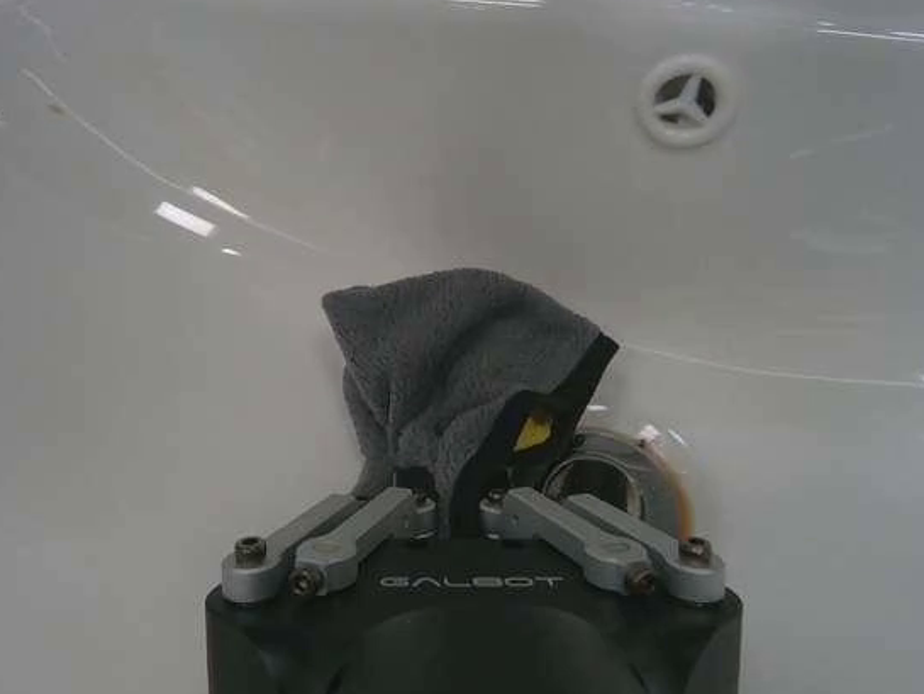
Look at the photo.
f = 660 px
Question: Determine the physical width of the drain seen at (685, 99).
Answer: 2.7 centimetres

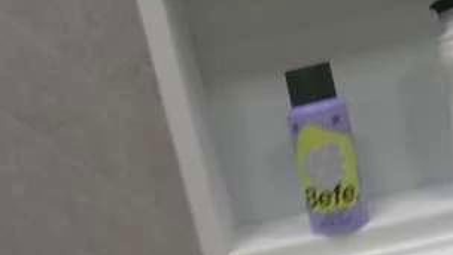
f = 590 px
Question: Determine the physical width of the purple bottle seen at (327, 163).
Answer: 4.1 centimetres

